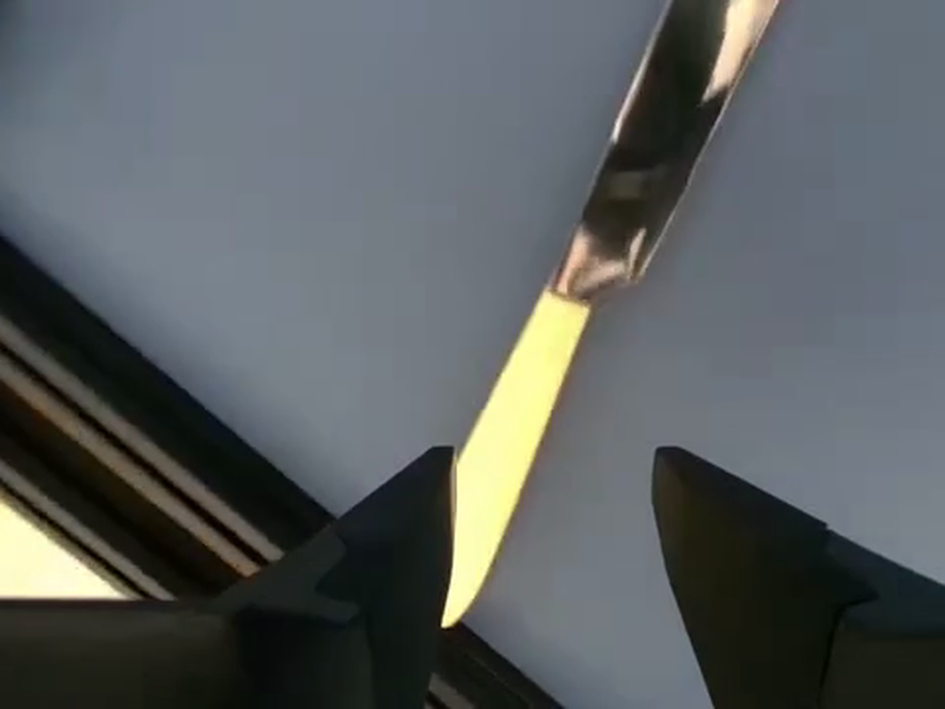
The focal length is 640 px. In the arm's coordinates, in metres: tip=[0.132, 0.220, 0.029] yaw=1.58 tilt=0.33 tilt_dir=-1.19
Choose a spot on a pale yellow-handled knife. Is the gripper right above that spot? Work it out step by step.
Pale yellow-handled knife: at (528, 396)
Spot straight below the gripper: (584, 391)
Offset right in the image ~ -0.012 m
Offset up in the image ~ -0.003 m
Image right, in the arm's axes = (cos(yaw), sin(yaw)) = (cos(1.58), sin(1.58)) = (-0.009, 1.000)
Image up, in the arm's axes = (-sin(yaw), cos(yaw)) = (-1.000, -0.009)
Move = offset right * image right + offset up * image up = -0.012 * (-0.009, 1.000) + (-0.003) * (-1.000, -0.009) = (0.003, -0.012) m
New position = tip + move = (0.132, 0.220) + (0.003, -0.012) = (0.135, 0.208) m
Length of the move = sqrt(0.003**2 + (-0.012)**2) = 0.012 m
Lined up (within 0.02 m)? 0.012 < 0.02, so yes
